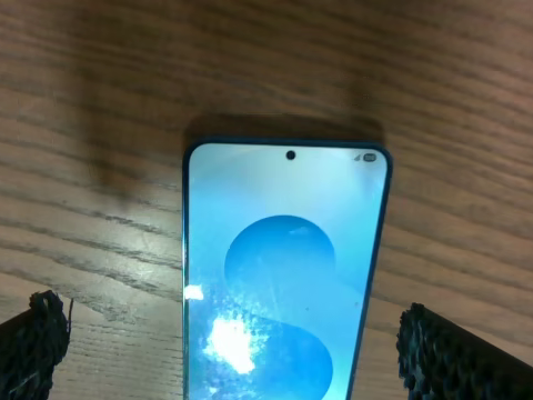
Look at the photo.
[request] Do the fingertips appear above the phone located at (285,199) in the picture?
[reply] No.
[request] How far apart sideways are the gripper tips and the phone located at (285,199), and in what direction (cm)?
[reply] 2.0 centimeters to the right, roughly.
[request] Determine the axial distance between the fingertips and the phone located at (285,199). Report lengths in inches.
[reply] Something like 1.8 inches.
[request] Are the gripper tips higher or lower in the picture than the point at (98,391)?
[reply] In the picture, the gripper tips appear higher than the point at (98,391).
